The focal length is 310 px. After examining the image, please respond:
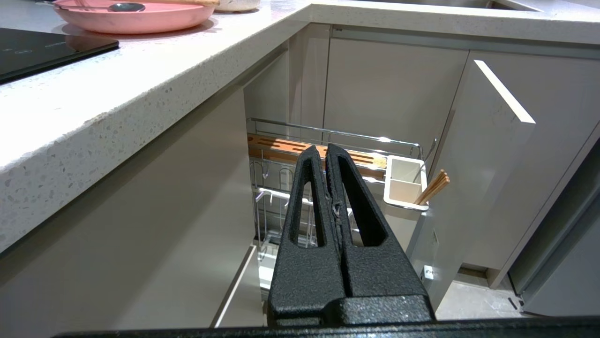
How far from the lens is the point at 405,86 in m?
0.75

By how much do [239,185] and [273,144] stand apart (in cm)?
22.4

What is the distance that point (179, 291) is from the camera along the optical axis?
37.2 centimetres

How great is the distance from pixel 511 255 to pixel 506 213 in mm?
168

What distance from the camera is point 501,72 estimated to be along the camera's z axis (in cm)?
66.6

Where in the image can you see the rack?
(338, 134)

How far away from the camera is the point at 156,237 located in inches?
12.15

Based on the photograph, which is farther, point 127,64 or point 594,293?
point 594,293

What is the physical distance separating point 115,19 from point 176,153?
183 millimetres

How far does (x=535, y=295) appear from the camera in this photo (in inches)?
35.18

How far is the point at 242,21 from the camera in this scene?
0.47 m

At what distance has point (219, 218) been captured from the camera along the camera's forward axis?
452 millimetres

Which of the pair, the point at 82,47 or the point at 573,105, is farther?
the point at 573,105

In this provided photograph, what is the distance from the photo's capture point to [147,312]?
0.32m

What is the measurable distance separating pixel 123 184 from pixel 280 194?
466 millimetres

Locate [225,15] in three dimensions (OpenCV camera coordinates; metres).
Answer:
(-0.120, -0.261, 0.496)

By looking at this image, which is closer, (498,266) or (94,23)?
(94,23)

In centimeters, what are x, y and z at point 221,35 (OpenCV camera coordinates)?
(-9.7, -17.5, 38.2)
